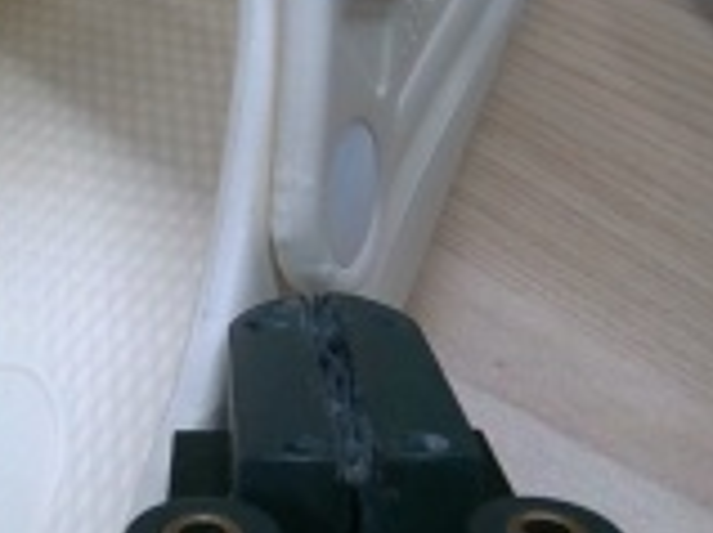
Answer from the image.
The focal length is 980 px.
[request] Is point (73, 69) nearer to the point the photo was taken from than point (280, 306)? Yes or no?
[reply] No
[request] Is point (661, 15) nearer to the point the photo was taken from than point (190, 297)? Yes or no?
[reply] No
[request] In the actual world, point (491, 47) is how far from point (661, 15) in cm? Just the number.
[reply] 4.5
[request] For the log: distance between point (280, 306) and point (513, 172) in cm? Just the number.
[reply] 8.7
